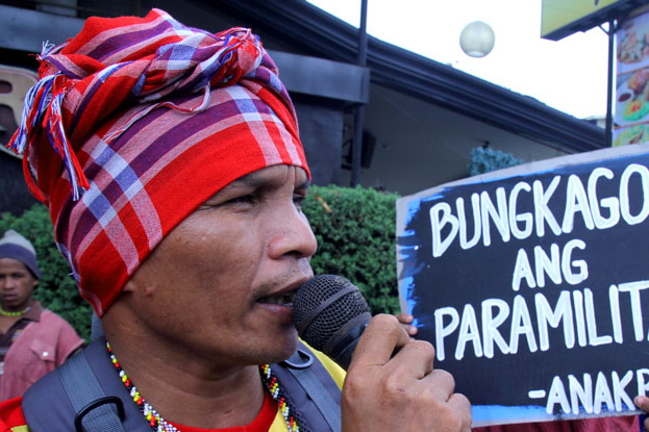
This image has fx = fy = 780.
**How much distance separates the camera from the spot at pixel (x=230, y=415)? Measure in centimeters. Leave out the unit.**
55.8

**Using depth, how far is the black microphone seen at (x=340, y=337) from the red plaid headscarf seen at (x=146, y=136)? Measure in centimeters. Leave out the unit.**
18.3

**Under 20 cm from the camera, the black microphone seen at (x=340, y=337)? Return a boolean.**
false

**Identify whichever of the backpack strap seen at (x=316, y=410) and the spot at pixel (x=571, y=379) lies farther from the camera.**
spot at pixel (x=571, y=379)

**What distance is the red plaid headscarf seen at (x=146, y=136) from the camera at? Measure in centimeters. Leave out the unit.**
51.0

